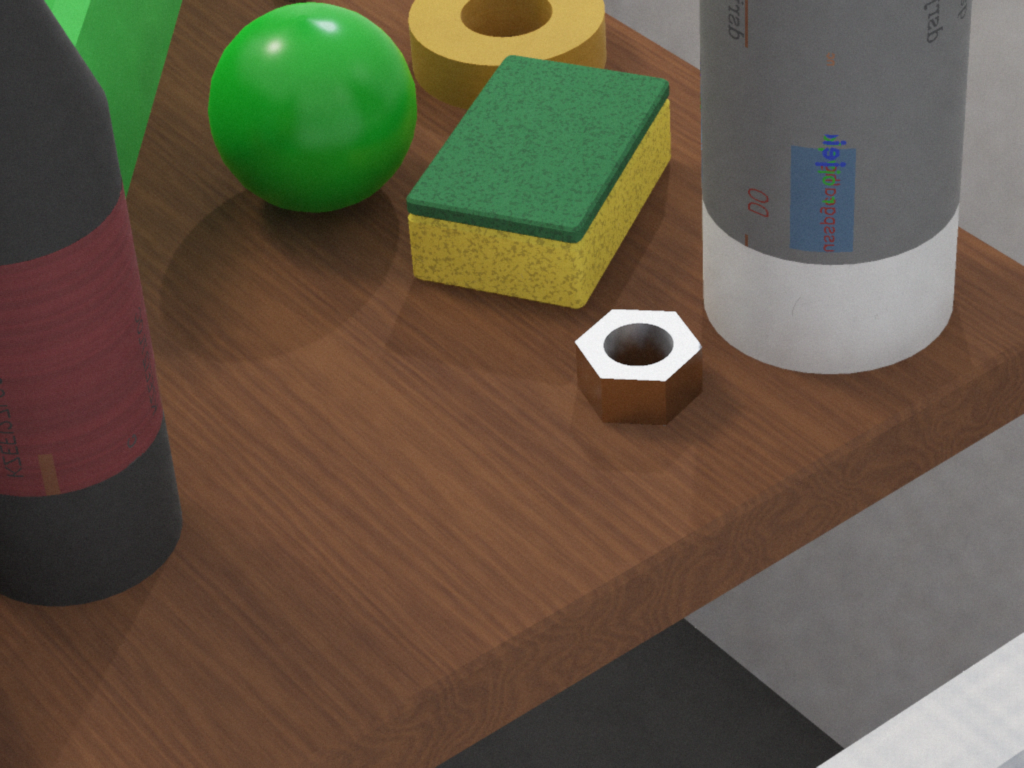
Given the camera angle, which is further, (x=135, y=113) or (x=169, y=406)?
(x=135, y=113)

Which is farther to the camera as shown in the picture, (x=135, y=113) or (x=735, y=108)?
(x=135, y=113)

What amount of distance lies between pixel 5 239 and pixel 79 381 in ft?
0.162

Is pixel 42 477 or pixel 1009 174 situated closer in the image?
pixel 42 477

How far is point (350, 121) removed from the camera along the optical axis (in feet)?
2.671

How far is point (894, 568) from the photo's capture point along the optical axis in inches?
63.81

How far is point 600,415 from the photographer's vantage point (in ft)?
2.512

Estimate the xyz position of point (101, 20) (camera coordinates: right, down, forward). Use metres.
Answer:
(-0.130, -0.115, 0.837)

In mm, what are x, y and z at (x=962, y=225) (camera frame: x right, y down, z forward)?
(243, -85, 1421)

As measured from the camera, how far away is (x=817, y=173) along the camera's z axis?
73.3cm

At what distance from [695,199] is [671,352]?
0.103 meters

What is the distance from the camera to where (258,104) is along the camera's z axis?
81.3cm

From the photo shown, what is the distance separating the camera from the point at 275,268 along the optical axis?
0.834 meters

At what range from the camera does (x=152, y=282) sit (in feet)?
2.729

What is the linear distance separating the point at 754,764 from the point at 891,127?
1.085 meters

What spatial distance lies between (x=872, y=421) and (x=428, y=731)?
16.4 cm

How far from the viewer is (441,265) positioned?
815 mm
